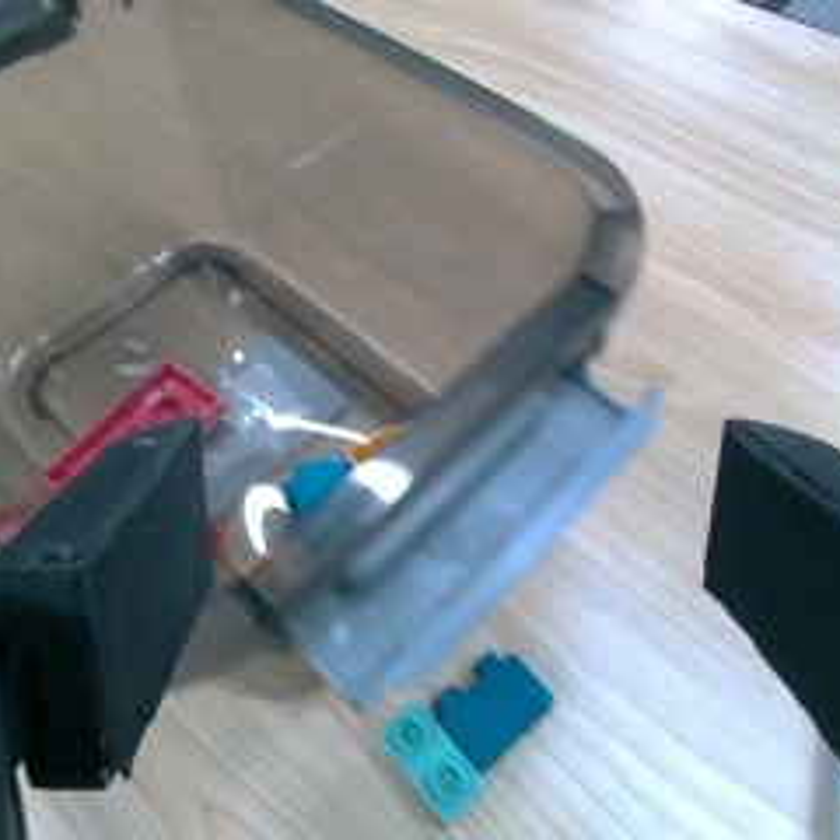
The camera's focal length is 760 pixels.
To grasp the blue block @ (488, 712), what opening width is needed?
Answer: roughly 0.8 inches
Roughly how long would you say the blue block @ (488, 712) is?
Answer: roughly 1.2 inches
